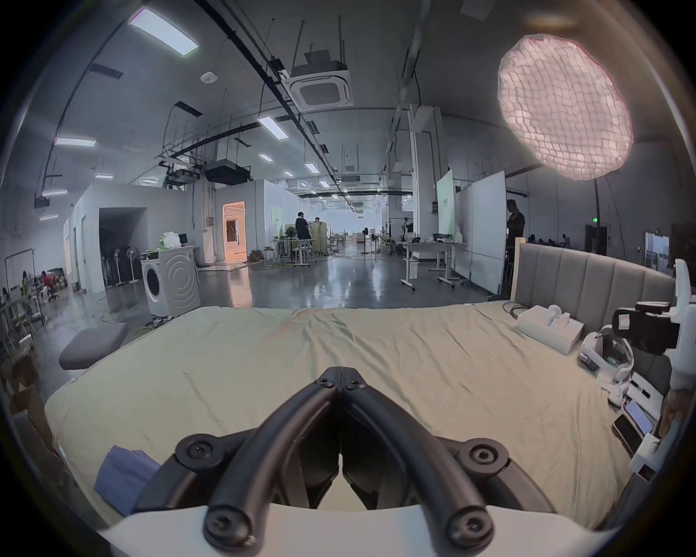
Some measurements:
is the spot at pixel (346, 177) nearer to camera compared to the spot at pixel (362, 280)
Answer yes or no.
=> No
What is the distance between the camera and the spot at pixel (408, 268), in m? Roughly is fine.
=> The camera is 3.7 metres from the spot at pixel (408, 268).
How much distance separates the camera from the spot at pixel (199, 225), in m? Roughly is fine.
=> The depth is 5.9 metres.
Camera-to-spot at pixel (214, 202) range, in m? Roughly is fine.
=> 6.4 metres or so.
As seen in the photo, which lies farther from the camera: the spot at pixel (183, 353) or the spot at pixel (213, 417)?
=> The spot at pixel (183, 353), it's more distant.
